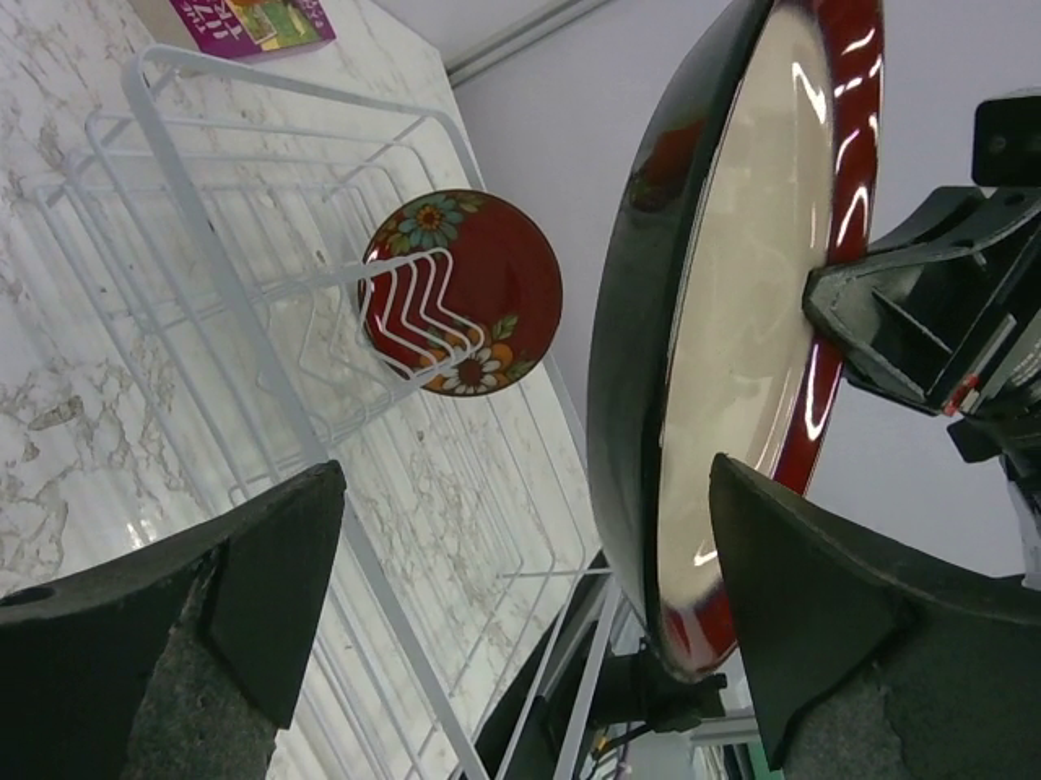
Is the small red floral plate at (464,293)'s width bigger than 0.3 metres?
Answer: Nope.
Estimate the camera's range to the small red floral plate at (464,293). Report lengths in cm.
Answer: 49.7
